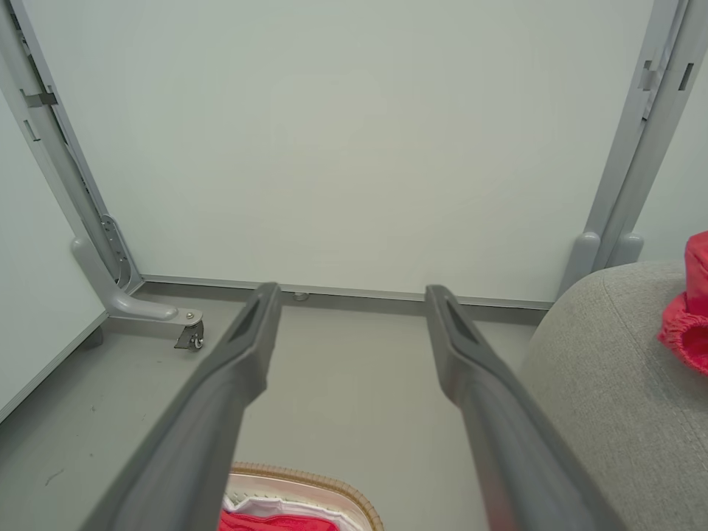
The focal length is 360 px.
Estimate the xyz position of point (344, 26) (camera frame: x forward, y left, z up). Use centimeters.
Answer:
(47.1, 1.2, 31.8)

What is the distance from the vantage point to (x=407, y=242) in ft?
2.105

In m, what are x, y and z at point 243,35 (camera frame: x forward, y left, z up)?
(0.491, 0.156, 0.323)

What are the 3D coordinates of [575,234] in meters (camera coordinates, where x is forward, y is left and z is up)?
(0.586, -0.355, 0.049)

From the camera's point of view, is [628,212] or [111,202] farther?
[111,202]

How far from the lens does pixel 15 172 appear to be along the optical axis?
1.640ft

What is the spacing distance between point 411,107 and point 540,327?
0.341m

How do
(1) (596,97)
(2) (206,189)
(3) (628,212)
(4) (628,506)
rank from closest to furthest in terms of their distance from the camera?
(4) (628,506), (1) (596,97), (3) (628,212), (2) (206,189)

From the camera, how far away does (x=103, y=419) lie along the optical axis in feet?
1.888

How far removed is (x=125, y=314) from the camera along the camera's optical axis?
672mm

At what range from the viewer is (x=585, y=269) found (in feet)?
1.965

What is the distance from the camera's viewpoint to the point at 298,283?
734 mm

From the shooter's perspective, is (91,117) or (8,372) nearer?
(8,372)

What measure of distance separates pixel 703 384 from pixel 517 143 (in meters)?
0.389

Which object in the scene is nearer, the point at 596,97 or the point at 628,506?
the point at 628,506

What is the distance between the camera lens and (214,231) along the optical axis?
0.691 metres

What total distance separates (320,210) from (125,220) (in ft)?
1.359

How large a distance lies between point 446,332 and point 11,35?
75.0cm

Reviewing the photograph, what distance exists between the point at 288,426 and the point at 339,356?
0.160m

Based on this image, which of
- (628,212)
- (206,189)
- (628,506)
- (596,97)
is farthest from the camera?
(206,189)

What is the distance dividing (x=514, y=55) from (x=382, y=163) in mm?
223

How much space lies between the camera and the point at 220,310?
0.787 meters

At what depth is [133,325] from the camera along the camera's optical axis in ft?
2.418
